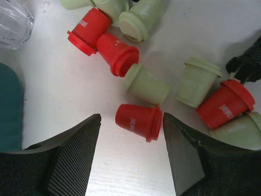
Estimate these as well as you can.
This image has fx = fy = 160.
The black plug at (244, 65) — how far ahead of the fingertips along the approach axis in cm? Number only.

3.5

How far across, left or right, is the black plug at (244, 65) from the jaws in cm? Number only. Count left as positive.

-10.9

